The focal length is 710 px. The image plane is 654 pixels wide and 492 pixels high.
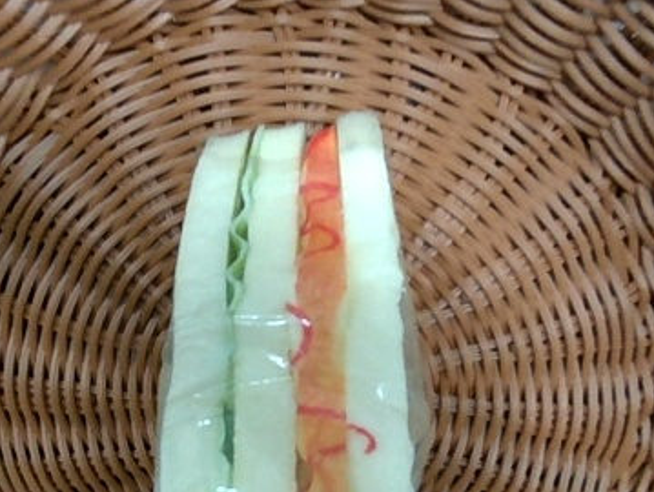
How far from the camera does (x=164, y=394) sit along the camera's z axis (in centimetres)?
14.4

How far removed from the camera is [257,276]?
0.147 m

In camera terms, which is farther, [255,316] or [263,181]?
[263,181]

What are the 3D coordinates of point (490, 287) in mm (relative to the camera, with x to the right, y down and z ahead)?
(48, 12, 208)

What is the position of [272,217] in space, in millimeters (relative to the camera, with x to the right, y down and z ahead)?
(-12, -6, 156)

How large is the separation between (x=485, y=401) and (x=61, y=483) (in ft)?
0.443

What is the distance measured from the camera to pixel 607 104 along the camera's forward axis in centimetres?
19.3

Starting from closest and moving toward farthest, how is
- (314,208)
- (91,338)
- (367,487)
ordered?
(367,487) < (314,208) < (91,338)

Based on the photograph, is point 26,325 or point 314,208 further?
point 26,325

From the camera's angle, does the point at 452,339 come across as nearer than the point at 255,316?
No

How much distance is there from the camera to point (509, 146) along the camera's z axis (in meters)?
0.204

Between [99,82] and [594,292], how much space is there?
0.154 metres

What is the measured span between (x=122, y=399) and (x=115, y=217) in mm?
56

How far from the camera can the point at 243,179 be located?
16.4 centimetres

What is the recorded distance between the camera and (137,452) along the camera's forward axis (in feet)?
0.696

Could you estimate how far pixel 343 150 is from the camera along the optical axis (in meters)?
0.169

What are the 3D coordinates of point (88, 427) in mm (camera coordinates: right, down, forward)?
(-74, 56, 212)

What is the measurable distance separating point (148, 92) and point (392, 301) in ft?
0.333

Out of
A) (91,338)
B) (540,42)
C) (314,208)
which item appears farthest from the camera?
(91,338)

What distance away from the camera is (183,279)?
151mm

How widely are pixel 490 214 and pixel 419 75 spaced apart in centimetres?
4.4

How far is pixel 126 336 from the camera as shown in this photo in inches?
8.18

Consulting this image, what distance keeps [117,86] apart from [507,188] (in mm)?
114
